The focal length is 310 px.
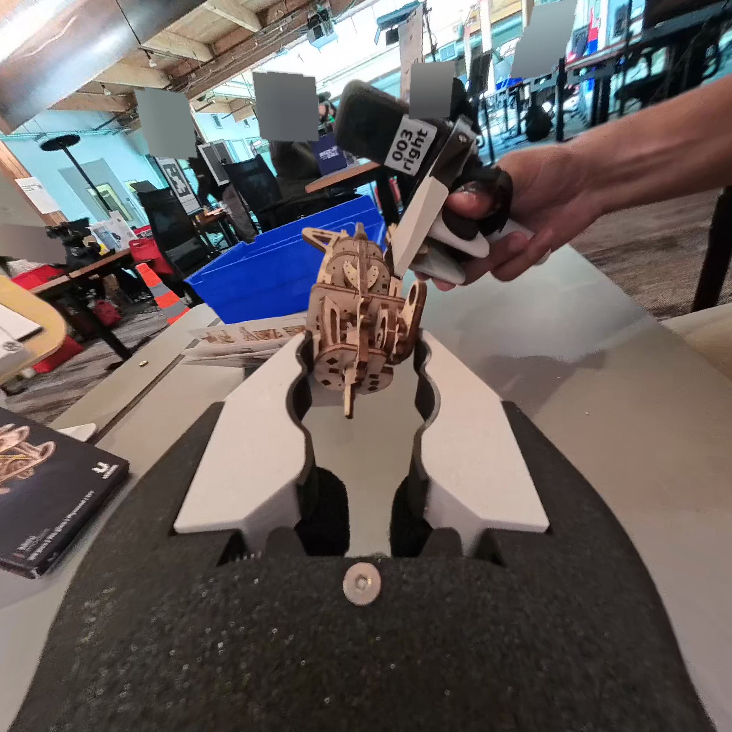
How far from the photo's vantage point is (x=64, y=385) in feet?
9.256

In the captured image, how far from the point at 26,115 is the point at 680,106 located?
6.352m

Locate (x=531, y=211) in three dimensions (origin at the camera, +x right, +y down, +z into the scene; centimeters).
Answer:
(12.5, -11.8, 23.7)

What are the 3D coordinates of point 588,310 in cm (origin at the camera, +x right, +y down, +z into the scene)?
(19.3, -4.8, 27.1)

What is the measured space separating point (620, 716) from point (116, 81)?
25.829 feet

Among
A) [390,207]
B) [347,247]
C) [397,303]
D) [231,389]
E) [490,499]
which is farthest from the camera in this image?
[390,207]

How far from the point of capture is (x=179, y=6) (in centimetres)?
307.9

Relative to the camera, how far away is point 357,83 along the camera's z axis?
0.226 m

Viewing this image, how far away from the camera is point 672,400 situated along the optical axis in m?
0.182

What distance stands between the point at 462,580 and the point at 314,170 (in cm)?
224.2

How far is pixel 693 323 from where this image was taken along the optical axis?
11.49 inches

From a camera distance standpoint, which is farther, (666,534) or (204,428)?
(666,534)

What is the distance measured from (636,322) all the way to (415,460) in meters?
0.263

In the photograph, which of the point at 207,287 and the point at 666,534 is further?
the point at 207,287

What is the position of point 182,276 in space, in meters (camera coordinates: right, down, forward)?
(-1.397, -0.686, 2.391)

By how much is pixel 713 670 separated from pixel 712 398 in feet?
0.446

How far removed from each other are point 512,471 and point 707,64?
10.530 feet

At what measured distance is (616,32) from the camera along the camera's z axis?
3678 mm

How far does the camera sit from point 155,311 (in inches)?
156.72

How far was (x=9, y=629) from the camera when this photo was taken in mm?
211

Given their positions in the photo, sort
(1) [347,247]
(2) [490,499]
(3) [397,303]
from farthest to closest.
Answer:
(1) [347,247], (3) [397,303], (2) [490,499]

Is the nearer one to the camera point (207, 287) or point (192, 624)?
point (192, 624)

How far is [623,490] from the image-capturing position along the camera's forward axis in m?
0.154
